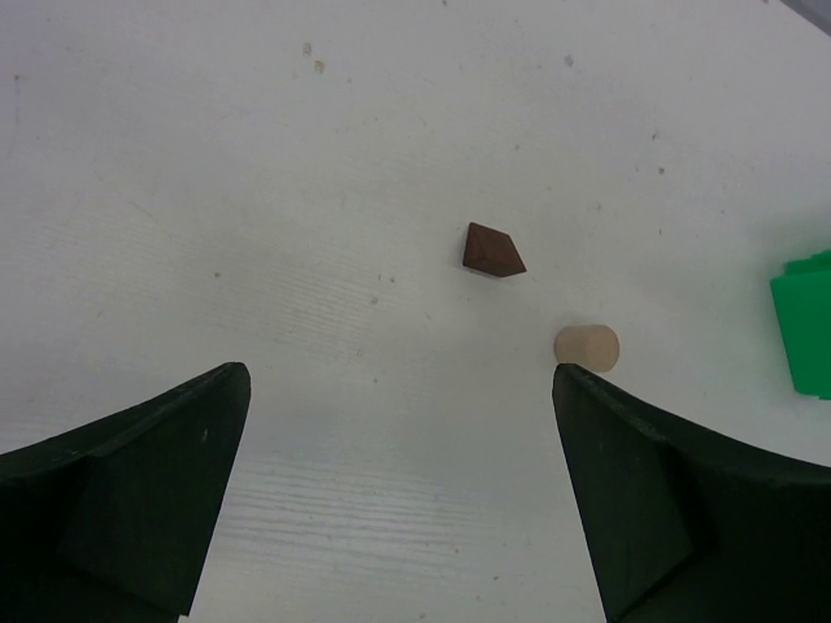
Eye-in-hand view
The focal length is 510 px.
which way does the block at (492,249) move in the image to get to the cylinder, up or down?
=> Down.
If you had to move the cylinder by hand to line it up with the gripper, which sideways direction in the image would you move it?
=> Left.
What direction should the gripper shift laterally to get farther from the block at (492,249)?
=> Left.
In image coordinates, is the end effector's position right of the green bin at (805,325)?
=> No.
